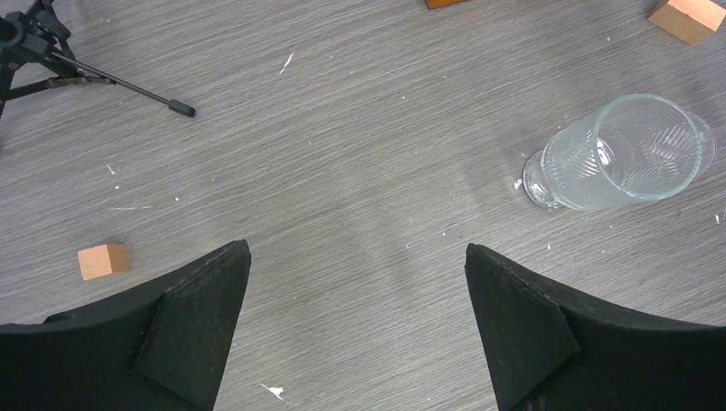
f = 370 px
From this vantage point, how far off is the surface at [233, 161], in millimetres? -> 334 mm.
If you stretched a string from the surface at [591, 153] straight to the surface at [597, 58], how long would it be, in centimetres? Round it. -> 18 cm.
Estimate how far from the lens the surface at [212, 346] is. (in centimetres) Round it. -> 11 cm.
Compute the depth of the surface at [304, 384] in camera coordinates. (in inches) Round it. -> 12 in.
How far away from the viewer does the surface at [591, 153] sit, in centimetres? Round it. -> 23 cm.
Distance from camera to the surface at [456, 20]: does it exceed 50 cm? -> No.
